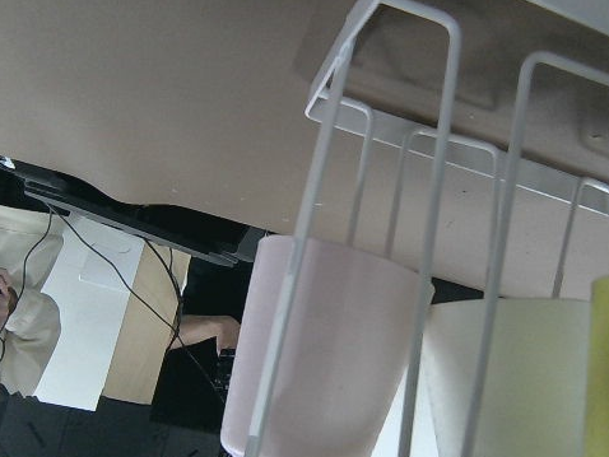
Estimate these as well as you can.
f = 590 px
The distance between the lens and the point at (470, 369) is 230 millimeters.
Looking at the point at (5, 407) and the point at (252, 323), what sits nearer the lens is the point at (252, 323).
In the depth comparison of the point at (296, 339) and the point at (270, 46), the closer one is the point at (296, 339).
Between the point at (175, 449) and the point at (344, 323), the one that lies farther from the camera is the point at (175, 449).
